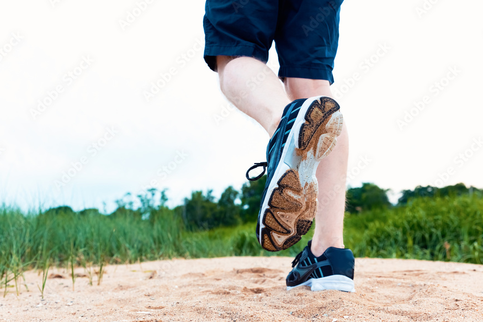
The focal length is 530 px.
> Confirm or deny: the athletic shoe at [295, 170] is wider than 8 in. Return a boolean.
False
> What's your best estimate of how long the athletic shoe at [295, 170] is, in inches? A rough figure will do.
11 in
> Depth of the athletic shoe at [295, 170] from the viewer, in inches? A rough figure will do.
35 in
